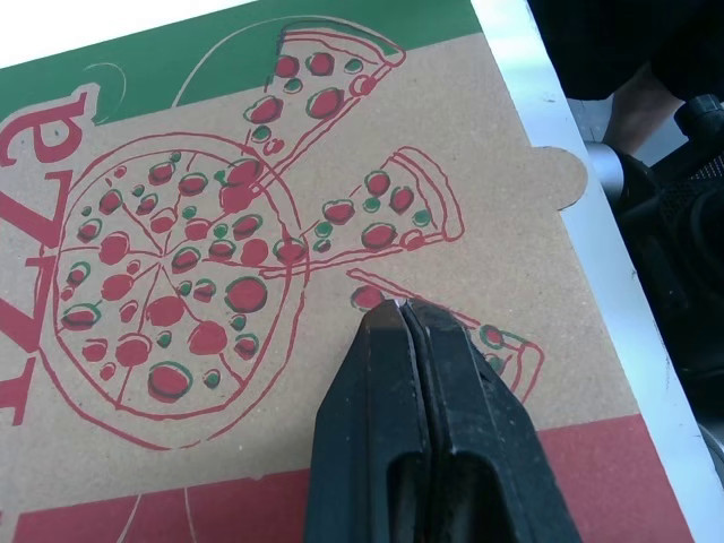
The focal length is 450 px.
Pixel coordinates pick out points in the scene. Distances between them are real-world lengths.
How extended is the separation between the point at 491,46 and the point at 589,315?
0.276 feet

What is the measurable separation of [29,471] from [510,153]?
0.139 m

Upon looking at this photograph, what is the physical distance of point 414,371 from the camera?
6.6 centimetres

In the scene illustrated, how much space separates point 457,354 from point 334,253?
52 millimetres

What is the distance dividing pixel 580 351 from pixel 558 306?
1.1 centimetres

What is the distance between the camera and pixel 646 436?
86 mm

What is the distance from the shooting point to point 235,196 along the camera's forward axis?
0.411 ft

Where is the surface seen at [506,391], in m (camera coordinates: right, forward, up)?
(0.022, 0.069, -0.019)

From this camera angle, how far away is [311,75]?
137mm

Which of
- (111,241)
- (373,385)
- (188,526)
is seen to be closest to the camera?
(373,385)

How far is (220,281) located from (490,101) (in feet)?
0.288

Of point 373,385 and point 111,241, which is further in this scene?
point 111,241

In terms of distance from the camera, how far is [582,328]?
0.095 m

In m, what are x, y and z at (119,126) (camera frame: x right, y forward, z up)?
(-0.079, 0.145, 0.047)

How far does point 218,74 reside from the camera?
0.146 meters

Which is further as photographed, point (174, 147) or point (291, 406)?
point (174, 147)

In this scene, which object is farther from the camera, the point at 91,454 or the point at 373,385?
the point at 91,454

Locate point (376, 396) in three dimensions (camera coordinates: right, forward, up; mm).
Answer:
(2, 63, -18)

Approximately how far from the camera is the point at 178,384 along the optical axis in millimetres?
106

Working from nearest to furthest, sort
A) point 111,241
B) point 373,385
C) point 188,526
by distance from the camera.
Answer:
1. point 373,385
2. point 188,526
3. point 111,241

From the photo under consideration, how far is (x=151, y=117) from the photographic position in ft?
0.473

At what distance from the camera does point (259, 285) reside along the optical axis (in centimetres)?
11.3

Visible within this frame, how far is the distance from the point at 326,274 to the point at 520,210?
0.164 ft
